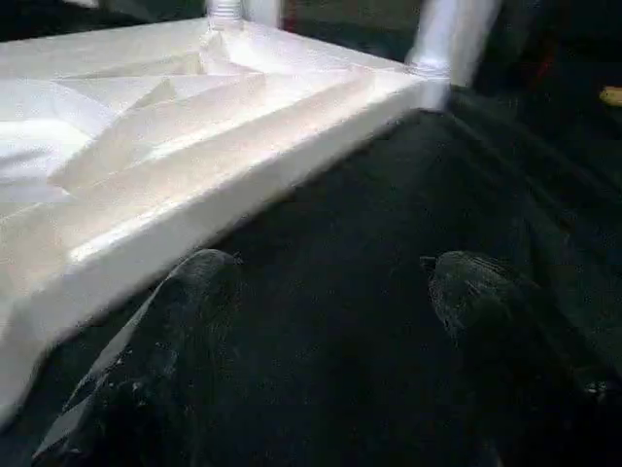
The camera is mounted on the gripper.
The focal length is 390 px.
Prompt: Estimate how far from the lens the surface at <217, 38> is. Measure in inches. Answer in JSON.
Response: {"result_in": 19.6}

